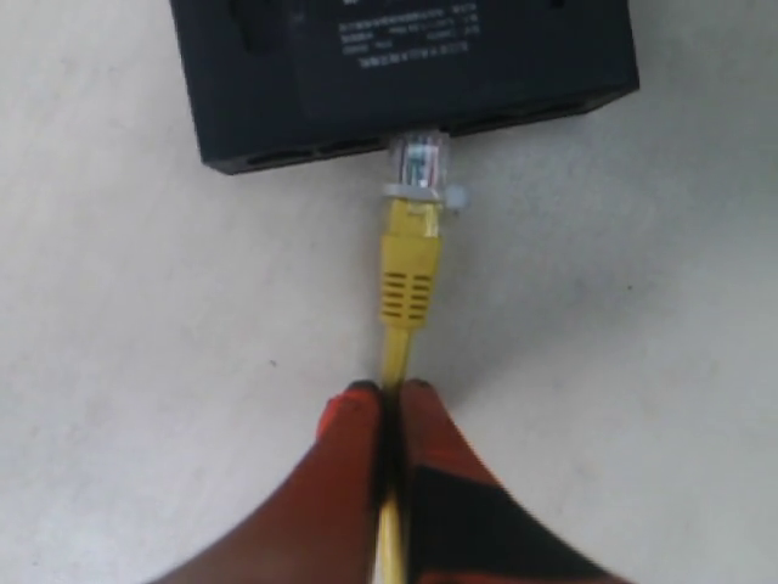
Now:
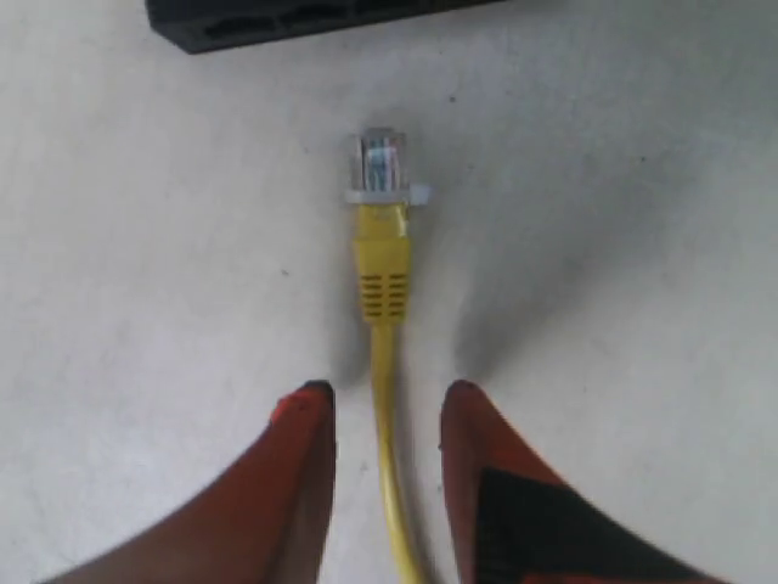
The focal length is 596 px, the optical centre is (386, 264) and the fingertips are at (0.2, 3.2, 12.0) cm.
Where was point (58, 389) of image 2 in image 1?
[17, 464]
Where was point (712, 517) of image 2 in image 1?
out of view
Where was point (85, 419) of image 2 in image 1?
[41, 497]
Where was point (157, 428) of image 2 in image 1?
[119, 513]
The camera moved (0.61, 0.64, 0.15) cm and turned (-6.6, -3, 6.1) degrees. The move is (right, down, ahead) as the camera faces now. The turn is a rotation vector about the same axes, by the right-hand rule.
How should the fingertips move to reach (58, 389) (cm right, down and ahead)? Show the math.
Same point in image 1: (17, 464)
Lens distortion: small
Without the rotation = (17, 464) rotated by (6.6, 3, -6.1) degrees = (88, 419)
Disparity in x = 88 - 58 = 30 px
Pixels from centre = 88 - 386 = -298 px
Depth = (focal length × move right - pixels from centre × move ahead) / disparity = (596 × 0.61 - (-298) × 0.15) / 30 = (363.56 - (-44.7)) / 30 = 408.26 / 30 = 13.6 cm
Right of the camera = (x - centre x) × depth / focal length = (58 - 386) × 13.6 / 596 = -7.5 cm
Down from the camera = (y - centre y) × depth / focal length = (389 - 264) × 13.6 / 596 = 2.9 cm
Offset = (right, down, depth) - fingertips = (-7.5, 2.9, 13.6) - (0.2, 3.2, 12.0) = (-7.7, -0.3, 1.6) cm
Between the fingers? no
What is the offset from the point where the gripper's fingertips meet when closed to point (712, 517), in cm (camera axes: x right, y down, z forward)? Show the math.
Same point in image 1: out of view, so can't triangulate
Estimated depth ≈ 14.4 cm
Right of the camera = (x - centre x) × depth / focal length = (712 - 386) × 14.4 / 596 = 7.9 cm
Down from the camera = (y - centre y) × depth / focal length = (517 - 264) × 14.4 / 596 = 6.1 cm
Offset = (right, down, depth) - fingertips = (7.9, 6.1, 14.4) - (0.2, 3.2, 12.0) = (7.7, 2.9, 2.4) cm
Between the fingers? no
